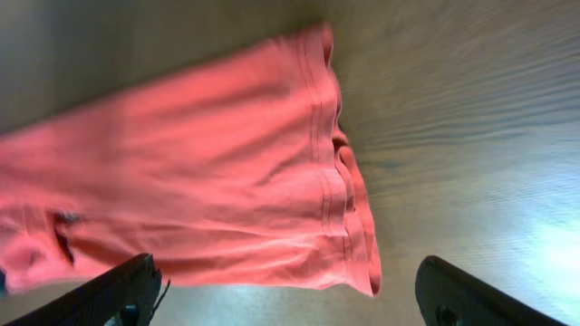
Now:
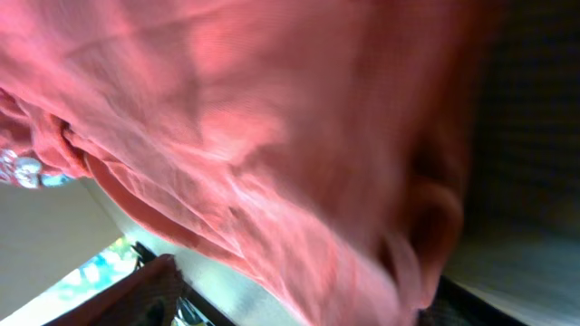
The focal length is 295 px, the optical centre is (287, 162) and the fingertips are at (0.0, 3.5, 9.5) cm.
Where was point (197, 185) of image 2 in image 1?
[229, 205]
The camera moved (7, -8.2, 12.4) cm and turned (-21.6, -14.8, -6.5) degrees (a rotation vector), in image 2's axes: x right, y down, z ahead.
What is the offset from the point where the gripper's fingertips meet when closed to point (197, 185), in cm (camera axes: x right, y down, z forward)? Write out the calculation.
Match in image 1: (229, 205)
Lens distortion: small
With the camera's turn undone = (229, 205) rotated by (21.6, 14.8, 6.5) degrees = (308, 90)
Parallax in x = 308 − 197 = 111 px
Pixels from centre = 308 − 287 = 21 px
Depth = (focal length × move right − pixels from centre × move ahead) / parallax = (295 × 7 − 21 × 12.4) / 111 = (2065 − 260.4) / 111 = 1804.6 / 111 = 16.3 cm
Right of the camera = (x − centre x) × depth / focal length = (197 − 287) × 16.3 / 295 = -5.0 cm
Down from the camera = (y − centre y) × depth / focal length = (185 − 162) × 16.3 / 295 = 1.3 cm
From the fingertips = (right, down, depth) − fingertips = (-5.0, 1.3, 16.3) − (0.0, 3.5, 9.5) = (-5.0, -2.2, 6.8) cm
Between the fingers? no
